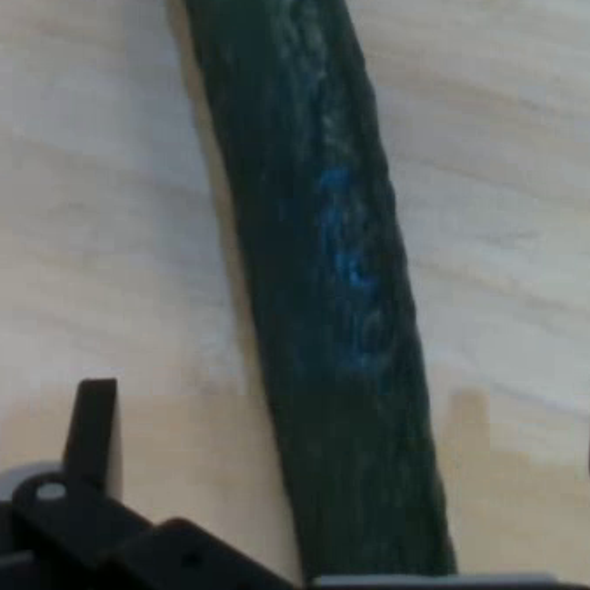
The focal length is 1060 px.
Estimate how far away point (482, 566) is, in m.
0.271
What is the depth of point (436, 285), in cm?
28.7
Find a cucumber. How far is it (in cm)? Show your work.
Pixel: (280, 58)
Endpoints: (236, 225), (393, 192)
Size in the image = √((393 − 236)² + (225 − 192)²) = 160 px
Real size ≈ 4.0 cm
Depth = focal length × real size ÷ size in the image = 1060 × 4.0 ÷ 160 = 26.5 cm
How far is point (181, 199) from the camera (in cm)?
30.1
